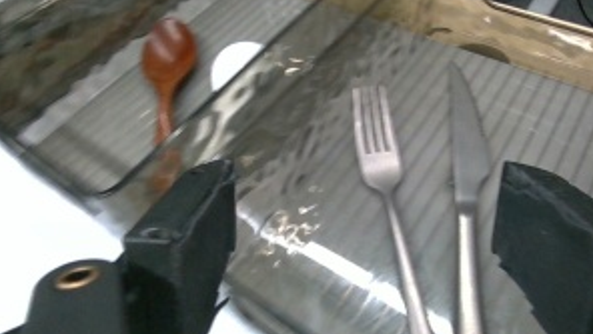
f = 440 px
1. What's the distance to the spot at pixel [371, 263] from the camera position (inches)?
It's about 8.9 inches away.
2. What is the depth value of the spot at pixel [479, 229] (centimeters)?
Somewhere near 22.8 centimeters.
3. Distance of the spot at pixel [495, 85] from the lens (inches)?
About 11.2 inches from the camera.
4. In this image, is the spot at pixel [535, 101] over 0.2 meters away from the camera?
yes
